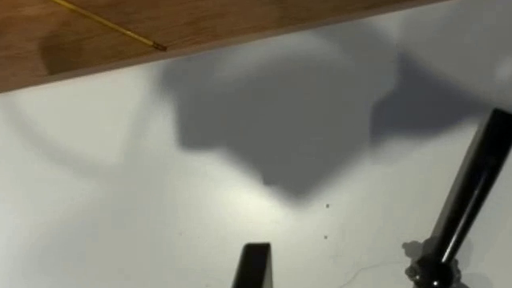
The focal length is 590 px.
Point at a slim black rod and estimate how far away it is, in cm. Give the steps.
Position in the image: (493, 144)
Edge pixels: (436, 260), (507, 112)
Apparent span = √((507 - 436)² + (260 - 112)²) = 164 px
Physical span ≈ 5.6 cm
Distance from the camera = focal length · physical span / apparent span = 590 · 5.6 / 164 = 20.1 cm
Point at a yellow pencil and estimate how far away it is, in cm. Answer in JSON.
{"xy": [62, 2], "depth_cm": 90.2}
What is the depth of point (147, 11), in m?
0.912
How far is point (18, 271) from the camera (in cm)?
21.0
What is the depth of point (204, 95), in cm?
19.1
